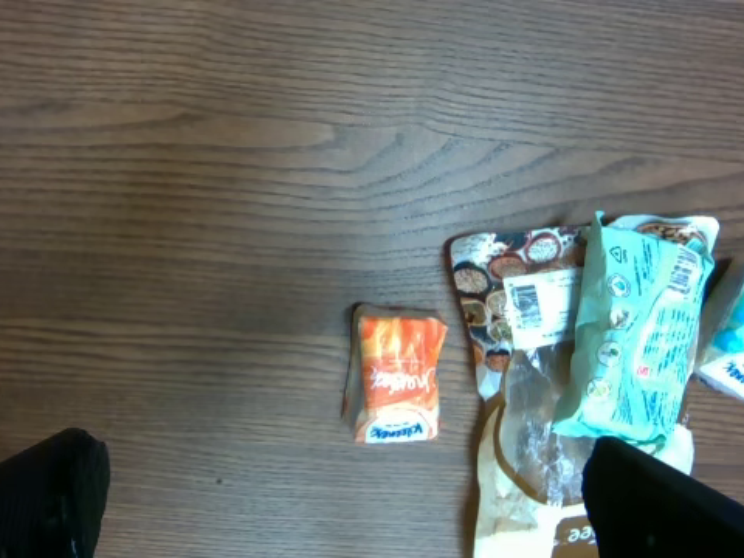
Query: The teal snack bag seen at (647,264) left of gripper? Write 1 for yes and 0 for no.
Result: 0
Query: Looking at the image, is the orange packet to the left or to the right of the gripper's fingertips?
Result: Right
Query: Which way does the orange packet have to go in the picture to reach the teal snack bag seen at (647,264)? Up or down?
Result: Up
